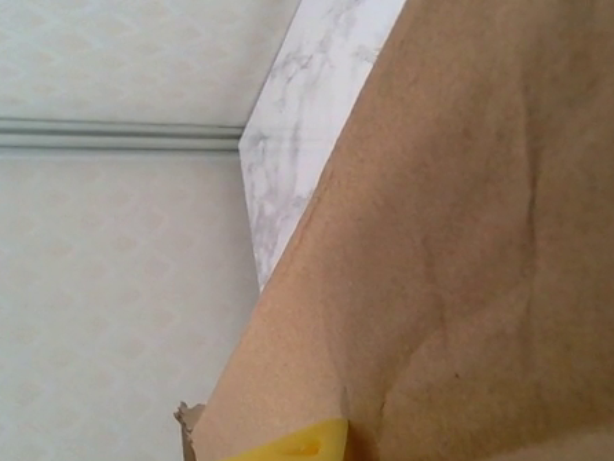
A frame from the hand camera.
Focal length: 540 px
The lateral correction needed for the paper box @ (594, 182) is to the right.
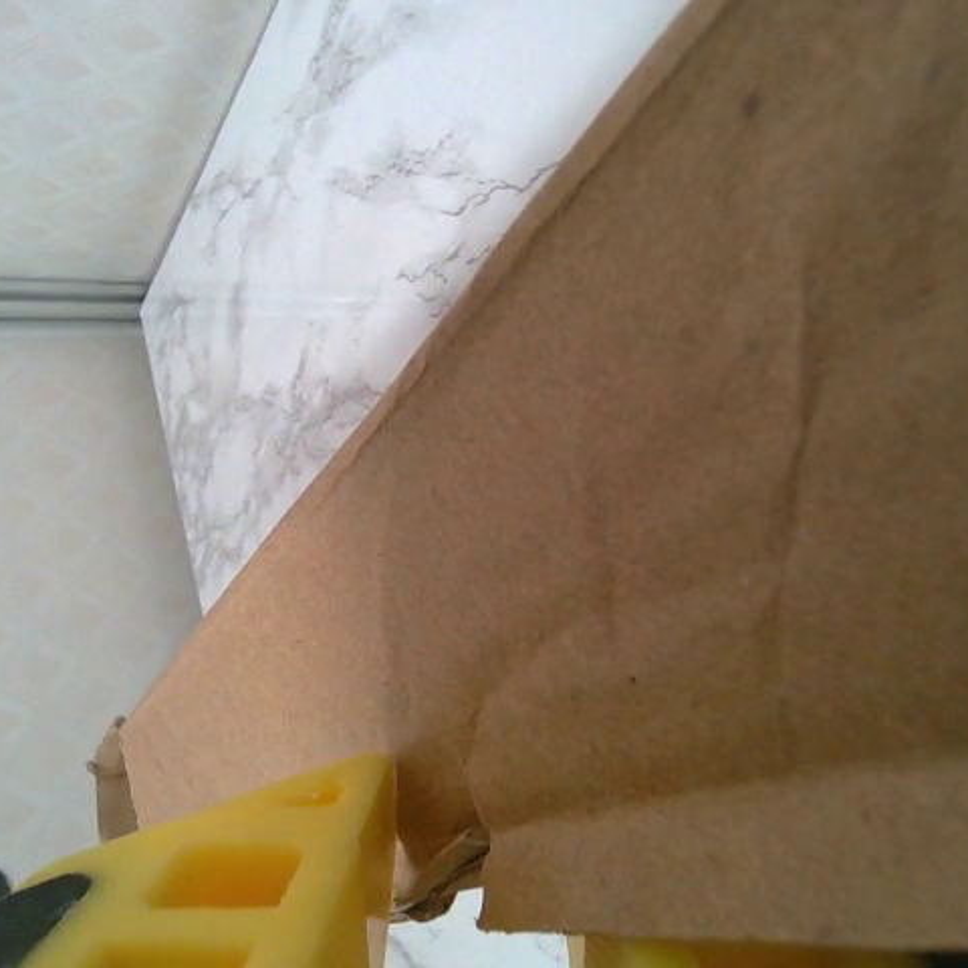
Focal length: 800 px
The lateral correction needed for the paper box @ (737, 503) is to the right.
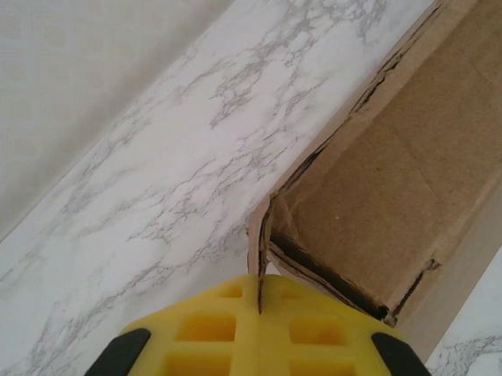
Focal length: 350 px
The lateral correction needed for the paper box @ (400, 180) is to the right.
